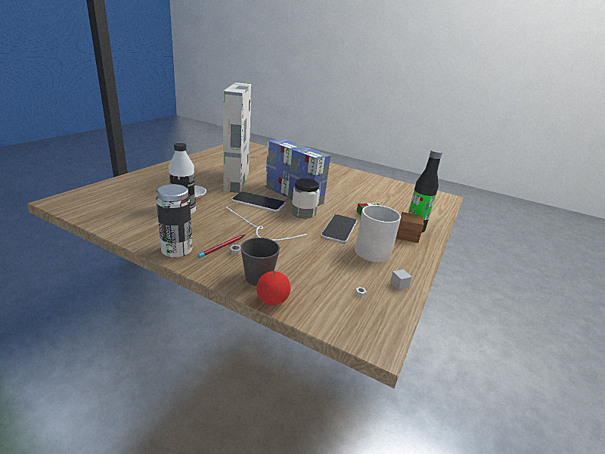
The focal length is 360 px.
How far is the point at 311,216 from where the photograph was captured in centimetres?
103.5

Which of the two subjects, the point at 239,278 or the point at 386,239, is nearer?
the point at 239,278

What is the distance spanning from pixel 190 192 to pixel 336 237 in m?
0.408

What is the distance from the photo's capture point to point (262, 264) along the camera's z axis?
28.07 inches

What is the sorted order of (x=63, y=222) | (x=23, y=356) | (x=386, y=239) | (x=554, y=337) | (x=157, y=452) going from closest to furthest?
1. (x=386, y=239)
2. (x=63, y=222)
3. (x=157, y=452)
4. (x=23, y=356)
5. (x=554, y=337)

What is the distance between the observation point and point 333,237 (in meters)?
0.942

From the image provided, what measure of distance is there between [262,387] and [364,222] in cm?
76.5

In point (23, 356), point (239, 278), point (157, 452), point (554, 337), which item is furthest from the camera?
point (554, 337)

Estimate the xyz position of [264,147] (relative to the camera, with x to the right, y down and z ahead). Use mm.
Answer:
(-170, -353, 1613)

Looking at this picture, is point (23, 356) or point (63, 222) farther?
point (23, 356)

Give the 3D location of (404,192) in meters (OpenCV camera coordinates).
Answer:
(0.370, -0.124, 1.305)

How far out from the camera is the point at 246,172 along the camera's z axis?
127.1 centimetres

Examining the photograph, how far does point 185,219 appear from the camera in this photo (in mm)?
773

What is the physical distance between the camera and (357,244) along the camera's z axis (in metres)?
0.895

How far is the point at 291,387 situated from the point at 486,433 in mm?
666

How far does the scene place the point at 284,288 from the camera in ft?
2.217

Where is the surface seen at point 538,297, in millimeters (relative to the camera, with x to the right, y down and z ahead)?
(1247, 374, 1915)

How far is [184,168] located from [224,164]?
195 mm

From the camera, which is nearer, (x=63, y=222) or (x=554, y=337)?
(x=63, y=222)

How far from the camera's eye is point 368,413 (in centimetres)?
122.1

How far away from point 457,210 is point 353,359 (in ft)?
2.574

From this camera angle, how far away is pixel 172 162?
0.929 m

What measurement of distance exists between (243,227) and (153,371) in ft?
2.323
